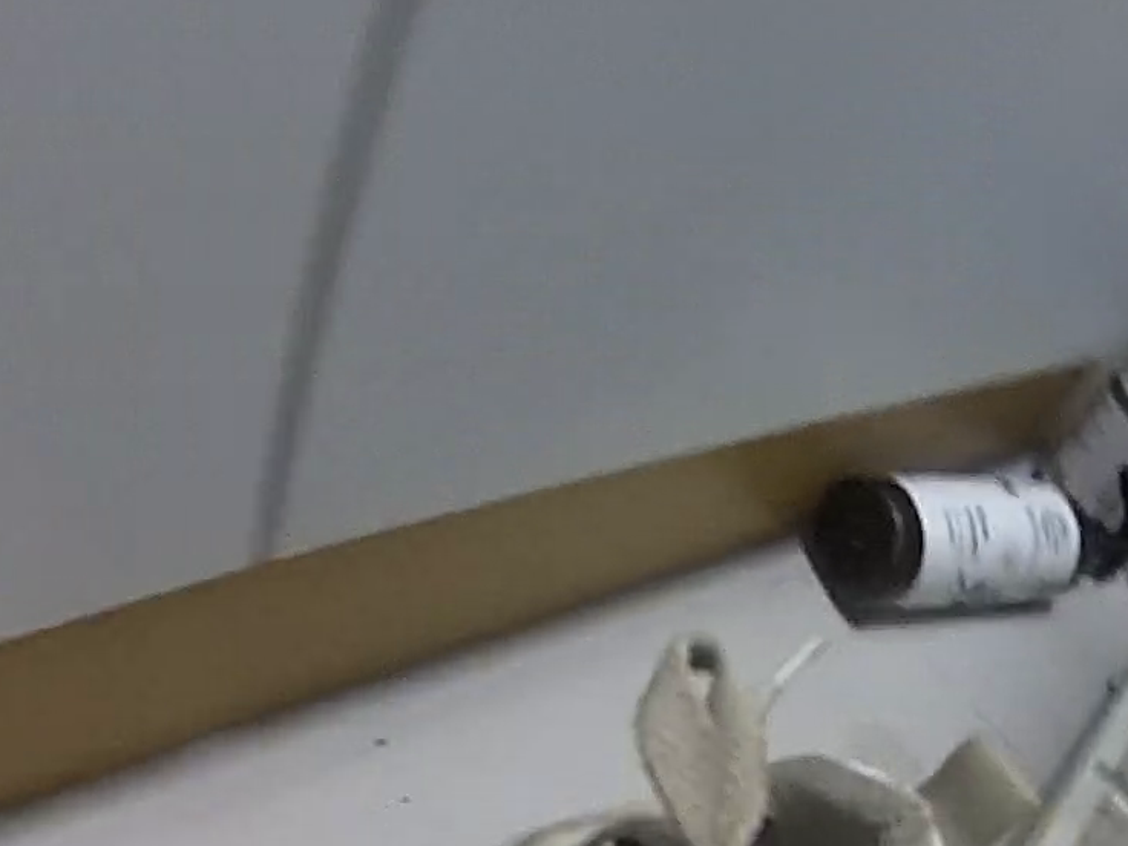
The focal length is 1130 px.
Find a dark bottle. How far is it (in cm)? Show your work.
Pixel: (892, 541)
Edge pixels: (977, 476), (981, 608)
Size in the image = sqrt((981 - 977)**2 + (608 - 476)**2) = 132 px
Real size ~ 5.5 cm
Distance = focal length * real size / size in the image = 1130 * 5.5 / 132 = 47.1 cm
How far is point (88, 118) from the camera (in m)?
0.154
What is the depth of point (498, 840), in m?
0.323
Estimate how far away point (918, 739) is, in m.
0.424
